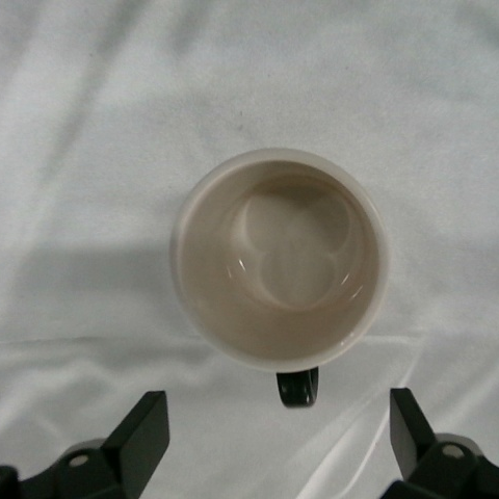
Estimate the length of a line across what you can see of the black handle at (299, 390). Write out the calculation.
True size ≈ 2.0 cm
Edge pixels: (297, 372), (302, 406)
Size in the image = √((302 − 297)² + (406 − 372)²) = 34 px
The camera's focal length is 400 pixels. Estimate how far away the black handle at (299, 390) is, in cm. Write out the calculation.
Depth = focal length × true size / size in the image = 400 × 2.0 / 34 = 23.5 cm
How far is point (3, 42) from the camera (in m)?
0.26
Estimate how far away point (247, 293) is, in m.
0.25
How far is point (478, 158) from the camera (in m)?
0.23
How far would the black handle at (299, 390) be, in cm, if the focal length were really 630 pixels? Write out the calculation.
Depth = focal length × true size / size in the image = 630 × 2.0 / 34 = 37.1 cm
